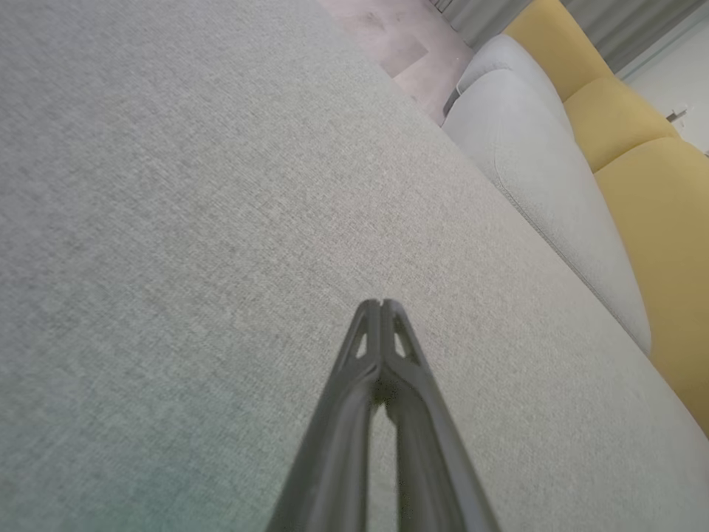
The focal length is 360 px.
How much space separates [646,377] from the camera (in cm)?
38.3

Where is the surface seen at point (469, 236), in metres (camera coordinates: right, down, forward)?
(0.090, -0.023, 0.277)

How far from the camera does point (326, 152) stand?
22.2 cm

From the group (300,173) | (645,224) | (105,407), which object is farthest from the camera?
(645,224)

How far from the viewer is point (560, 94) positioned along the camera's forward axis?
2355mm

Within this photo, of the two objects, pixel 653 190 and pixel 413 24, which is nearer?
pixel 653 190

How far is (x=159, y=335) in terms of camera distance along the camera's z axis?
0.126m

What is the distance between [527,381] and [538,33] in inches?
109.38

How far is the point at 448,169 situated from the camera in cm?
32.4

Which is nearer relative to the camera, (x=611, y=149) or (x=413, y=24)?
(x=611, y=149)

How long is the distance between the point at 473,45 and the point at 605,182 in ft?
7.669

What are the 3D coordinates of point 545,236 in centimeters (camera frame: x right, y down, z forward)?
(32.9, -5.2, 60.2)

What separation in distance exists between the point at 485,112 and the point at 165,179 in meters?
0.905

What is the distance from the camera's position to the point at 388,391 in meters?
0.076

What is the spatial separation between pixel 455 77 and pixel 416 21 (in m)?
0.482

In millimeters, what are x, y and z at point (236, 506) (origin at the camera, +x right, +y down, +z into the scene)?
(-39, 79, 116)

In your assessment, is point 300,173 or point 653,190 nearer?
point 300,173

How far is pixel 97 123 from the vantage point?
0.148 m

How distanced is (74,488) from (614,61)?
3.947 m

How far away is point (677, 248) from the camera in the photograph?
0.878 m

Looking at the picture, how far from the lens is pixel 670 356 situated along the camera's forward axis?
702mm

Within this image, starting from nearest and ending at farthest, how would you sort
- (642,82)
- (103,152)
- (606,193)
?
1. (103,152)
2. (606,193)
3. (642,82)

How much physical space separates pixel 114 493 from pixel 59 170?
10.9 cm
